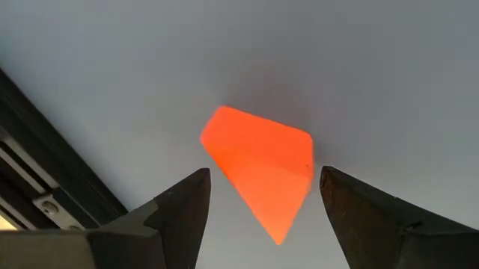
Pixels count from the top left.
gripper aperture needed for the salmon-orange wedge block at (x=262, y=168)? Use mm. 41 mm
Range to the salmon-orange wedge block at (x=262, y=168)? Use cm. 8.9 cm
